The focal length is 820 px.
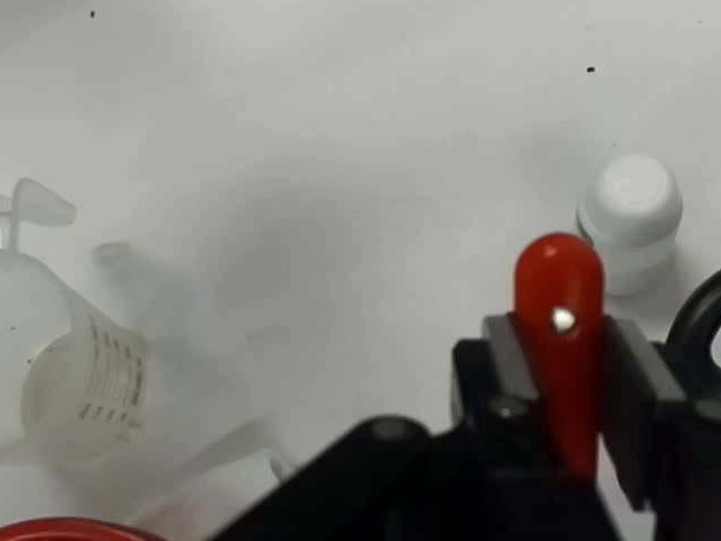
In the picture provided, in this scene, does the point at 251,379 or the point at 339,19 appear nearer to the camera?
the point at 251,379

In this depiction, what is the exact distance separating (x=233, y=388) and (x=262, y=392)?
0.046ft

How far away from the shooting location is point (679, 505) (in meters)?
0.12

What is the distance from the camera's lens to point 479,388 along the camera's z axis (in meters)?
0.14

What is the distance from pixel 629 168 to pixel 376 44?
6.59 inches

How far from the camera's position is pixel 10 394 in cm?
30.9

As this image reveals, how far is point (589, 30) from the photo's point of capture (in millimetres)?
398

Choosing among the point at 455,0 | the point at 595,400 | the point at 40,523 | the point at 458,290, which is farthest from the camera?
the point at 455,0

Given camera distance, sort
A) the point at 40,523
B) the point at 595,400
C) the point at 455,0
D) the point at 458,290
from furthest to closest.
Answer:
the point at 455,0
the point at 458,290
the point at 40,523
the point at 595,400

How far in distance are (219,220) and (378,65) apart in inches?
4.37

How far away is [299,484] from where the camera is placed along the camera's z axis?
0.361 feet

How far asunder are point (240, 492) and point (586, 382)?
0.22 m

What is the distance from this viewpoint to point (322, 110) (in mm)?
413

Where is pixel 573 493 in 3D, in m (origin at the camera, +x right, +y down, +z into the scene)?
(0.026, 0.028, 0.100)

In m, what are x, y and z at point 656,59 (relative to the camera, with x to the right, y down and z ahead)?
(0.142, -0.101, 0.387)

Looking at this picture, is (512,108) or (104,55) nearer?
(512,108)

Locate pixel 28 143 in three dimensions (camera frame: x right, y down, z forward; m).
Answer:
(-0.173, -0.066, 0.440)

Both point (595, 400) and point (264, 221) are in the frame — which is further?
point (264, 221)

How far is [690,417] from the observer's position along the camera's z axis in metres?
0.12

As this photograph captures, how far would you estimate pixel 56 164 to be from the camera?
0.43 meters

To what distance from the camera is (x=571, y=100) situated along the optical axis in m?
0.39

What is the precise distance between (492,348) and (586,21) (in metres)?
0.29

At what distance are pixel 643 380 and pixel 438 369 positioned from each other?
0.751ft
